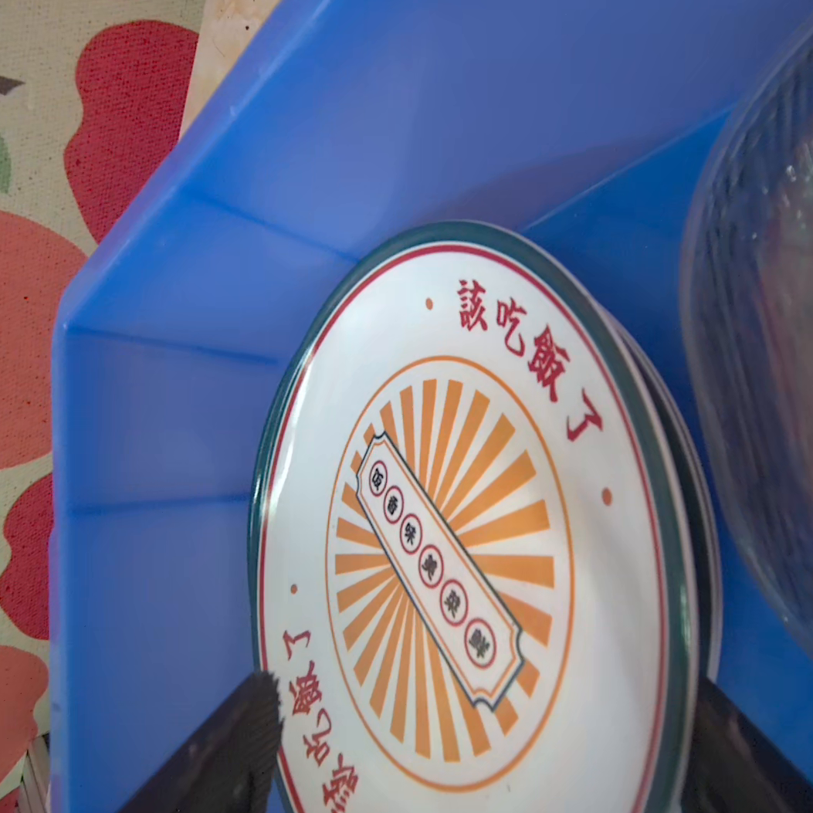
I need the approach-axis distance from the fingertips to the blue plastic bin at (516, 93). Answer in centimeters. Roughly 7.8cm ahead of the tips.
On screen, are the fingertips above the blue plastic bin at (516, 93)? No.
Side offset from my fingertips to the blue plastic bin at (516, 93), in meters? It's 0.013m to the right.
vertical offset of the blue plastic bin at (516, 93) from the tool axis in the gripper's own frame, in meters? Go 0.094m up.
